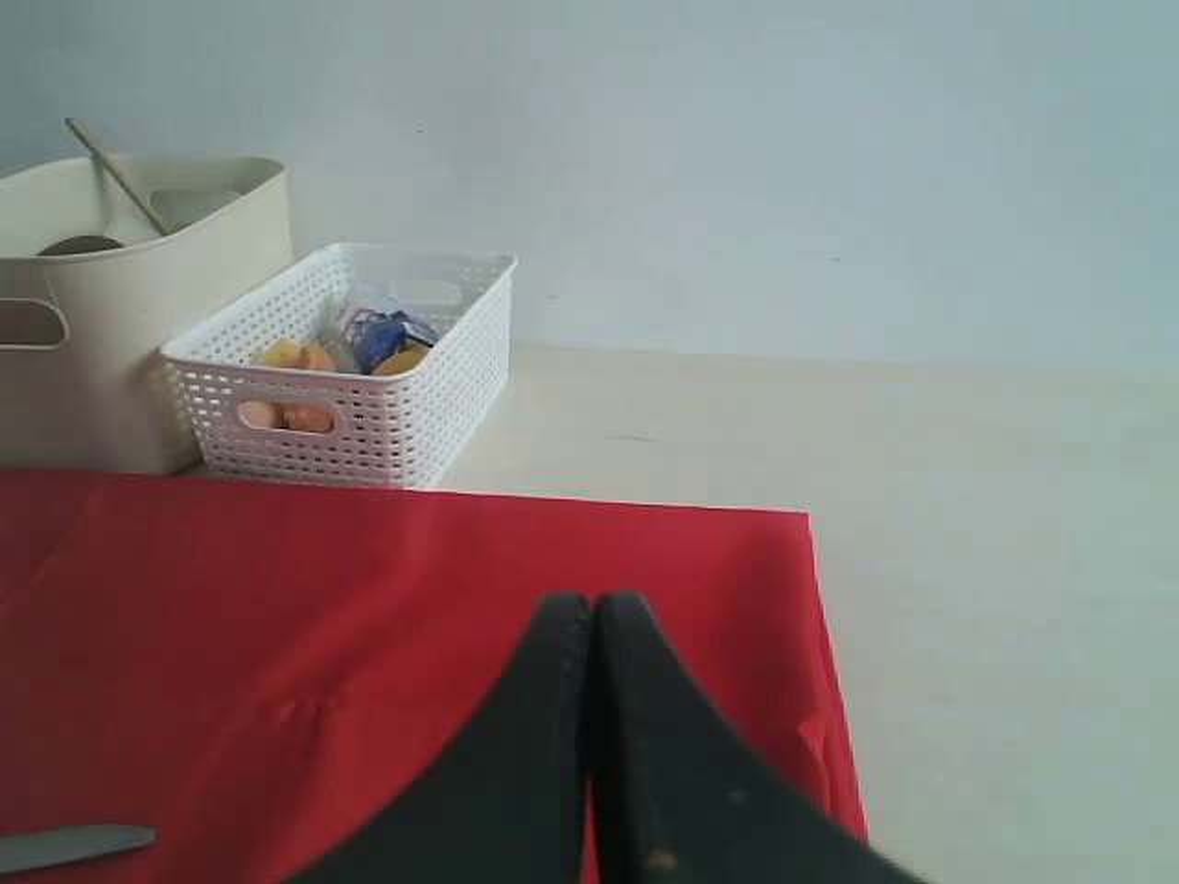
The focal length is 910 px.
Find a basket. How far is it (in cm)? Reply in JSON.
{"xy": [402, 428], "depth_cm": 48.3}
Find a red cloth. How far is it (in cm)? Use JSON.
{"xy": [240, 662], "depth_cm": 39.1}
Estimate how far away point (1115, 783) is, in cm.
35.0
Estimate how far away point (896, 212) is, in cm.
63.0
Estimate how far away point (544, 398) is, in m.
0.64
